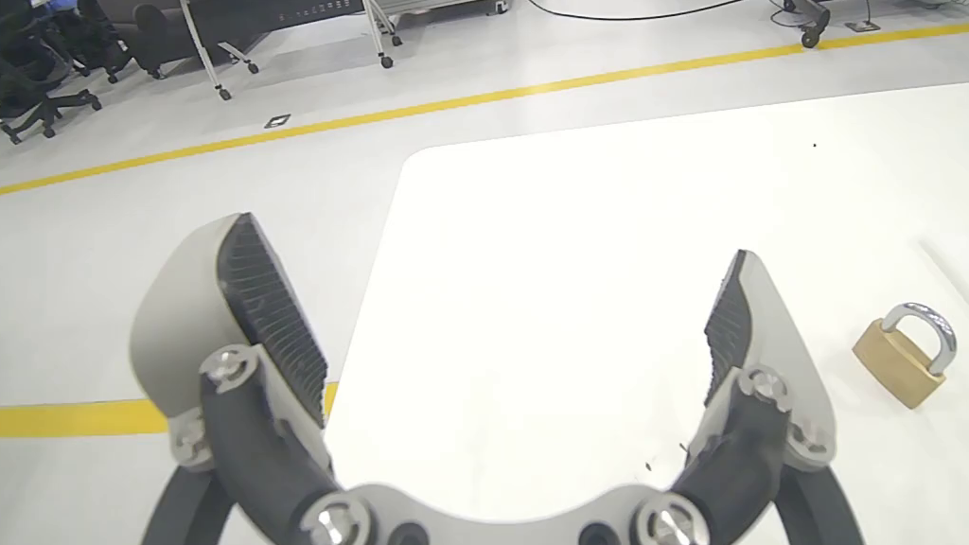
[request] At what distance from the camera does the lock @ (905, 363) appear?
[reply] About 24.5 cm
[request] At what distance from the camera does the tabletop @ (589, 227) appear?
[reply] About 39.4 cm
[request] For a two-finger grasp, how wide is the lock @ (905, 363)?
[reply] About 5.2 cm
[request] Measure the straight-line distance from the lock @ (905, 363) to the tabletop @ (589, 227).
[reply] About 23.0 cm
